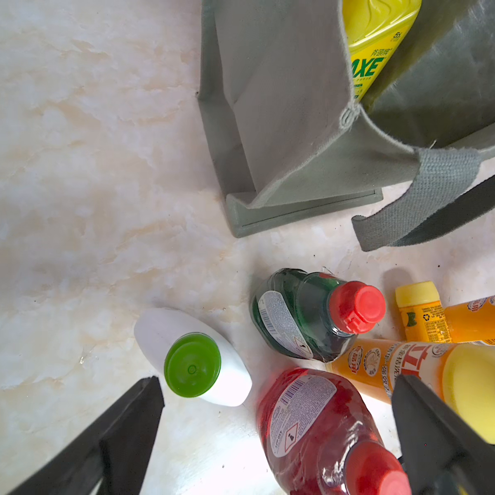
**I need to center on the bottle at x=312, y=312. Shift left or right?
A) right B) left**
A)

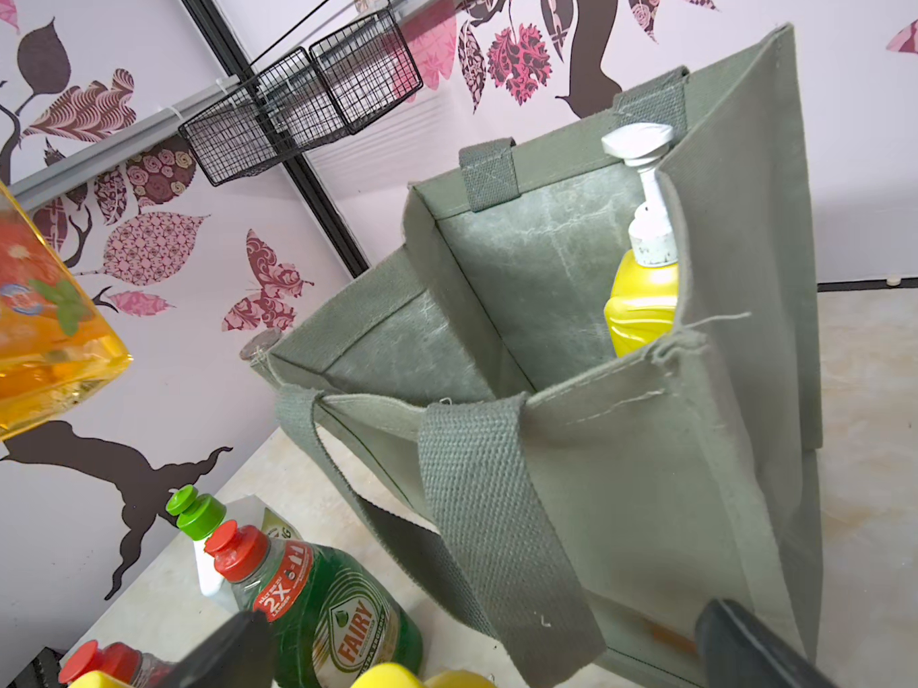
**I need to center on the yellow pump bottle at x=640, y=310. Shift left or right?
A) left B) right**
B)

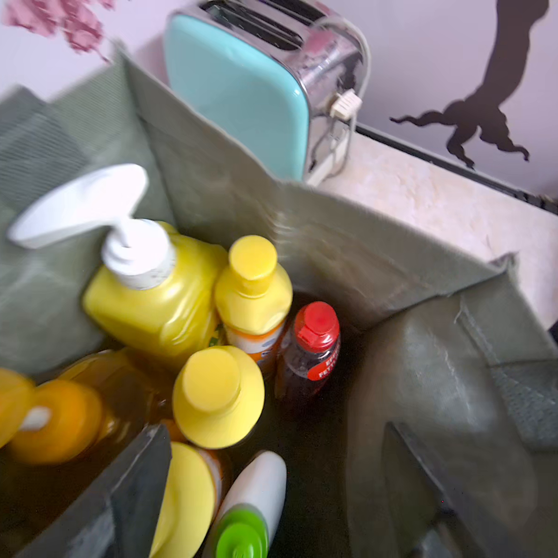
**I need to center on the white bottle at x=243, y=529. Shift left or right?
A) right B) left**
B)

